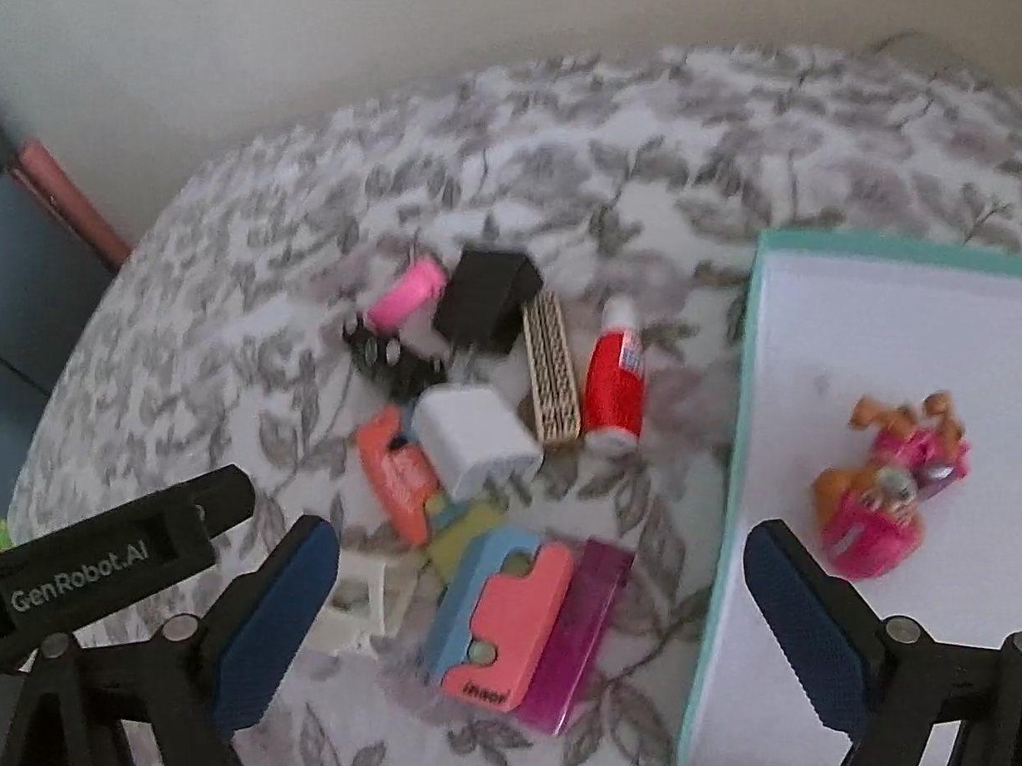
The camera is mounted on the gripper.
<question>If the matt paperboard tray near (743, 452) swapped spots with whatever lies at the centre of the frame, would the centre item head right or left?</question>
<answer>right</answer>
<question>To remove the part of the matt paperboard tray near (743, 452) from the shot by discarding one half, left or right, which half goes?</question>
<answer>right</answer>
